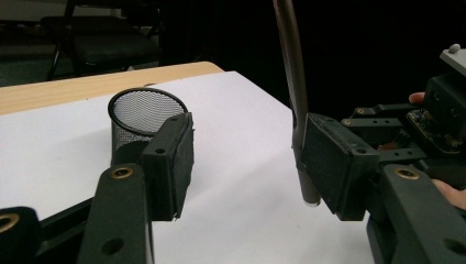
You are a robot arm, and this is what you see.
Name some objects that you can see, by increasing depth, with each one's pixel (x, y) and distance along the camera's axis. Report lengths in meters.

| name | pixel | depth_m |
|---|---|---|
| black mesh pen holder | [136, 114] | 0.316 |
| white paper sheet | [244, 204] | 0.342 |
| black folding chair | [92, 44] | 0.971 |

